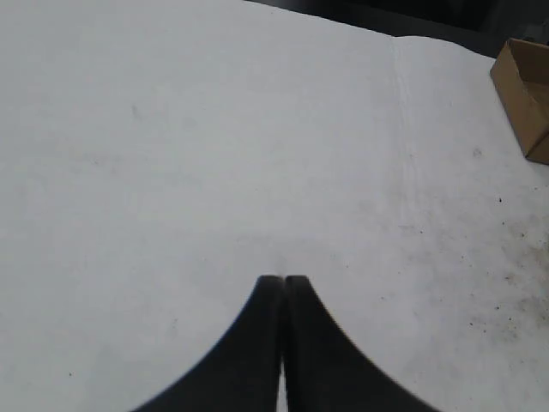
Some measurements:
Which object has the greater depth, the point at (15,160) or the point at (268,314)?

the point at (15,160)

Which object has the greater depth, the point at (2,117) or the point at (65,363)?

the point at (2,117)

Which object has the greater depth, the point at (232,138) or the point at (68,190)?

the point at (232,138)

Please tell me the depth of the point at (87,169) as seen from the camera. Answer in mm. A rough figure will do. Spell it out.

two hundred sixty-nine millimetres

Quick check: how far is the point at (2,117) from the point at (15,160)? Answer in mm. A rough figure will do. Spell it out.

forty-four millimetres

